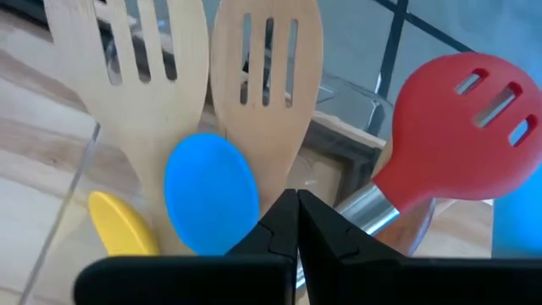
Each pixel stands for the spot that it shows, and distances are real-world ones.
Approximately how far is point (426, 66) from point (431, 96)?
20mm

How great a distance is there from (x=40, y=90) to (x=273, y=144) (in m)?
0.193

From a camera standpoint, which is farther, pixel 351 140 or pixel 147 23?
pixel 351 140

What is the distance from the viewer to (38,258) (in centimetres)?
18.4

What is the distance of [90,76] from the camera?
117 millimetres

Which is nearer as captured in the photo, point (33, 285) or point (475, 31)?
point (33, 285)

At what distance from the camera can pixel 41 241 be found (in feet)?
0.613

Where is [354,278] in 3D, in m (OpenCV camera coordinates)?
(0.015, 0.023, 0.050)

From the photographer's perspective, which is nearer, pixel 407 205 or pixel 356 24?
pixel 407 205

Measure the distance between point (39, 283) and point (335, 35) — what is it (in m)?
1.557

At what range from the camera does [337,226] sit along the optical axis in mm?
72

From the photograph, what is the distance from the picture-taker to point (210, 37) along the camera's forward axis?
13.7cm

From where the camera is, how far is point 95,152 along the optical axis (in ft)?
0.688

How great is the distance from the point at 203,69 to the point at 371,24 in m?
1.705

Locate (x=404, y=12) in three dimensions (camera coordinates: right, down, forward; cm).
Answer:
(81.8, -86.9, 168.6)

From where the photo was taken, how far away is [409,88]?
0.133 m

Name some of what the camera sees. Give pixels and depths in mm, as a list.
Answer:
- yellow spoon [118, 222]: 125 mm
- blue spoon [210, 191]: 133 mm
- red slotted spoon [461, 127]: 123 mm

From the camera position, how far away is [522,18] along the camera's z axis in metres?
2.062
